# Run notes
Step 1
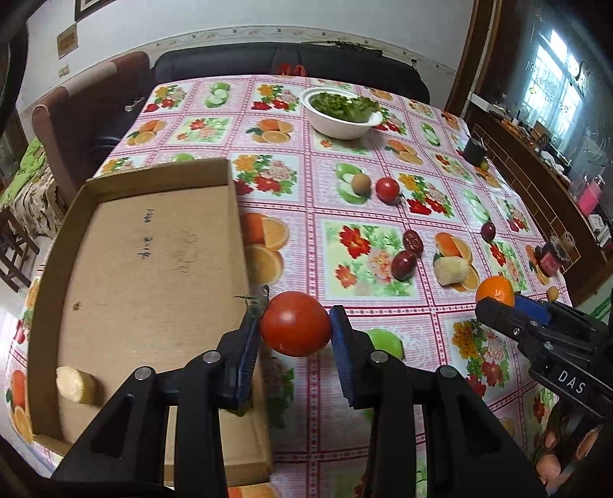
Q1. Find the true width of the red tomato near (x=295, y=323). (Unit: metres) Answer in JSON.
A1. {"estimate_m": 0.033}

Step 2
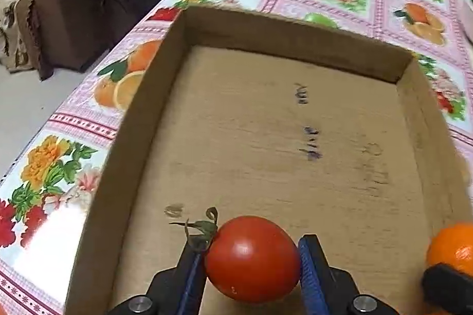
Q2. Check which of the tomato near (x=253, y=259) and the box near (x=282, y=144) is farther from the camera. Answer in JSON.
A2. {"estimate": "box"}

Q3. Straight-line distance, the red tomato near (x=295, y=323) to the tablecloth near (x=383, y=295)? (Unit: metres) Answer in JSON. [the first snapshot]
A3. {"estimate_m": 0.137}

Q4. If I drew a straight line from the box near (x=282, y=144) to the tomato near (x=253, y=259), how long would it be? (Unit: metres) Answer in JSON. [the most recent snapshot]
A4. {"estimate_m": 0.118}

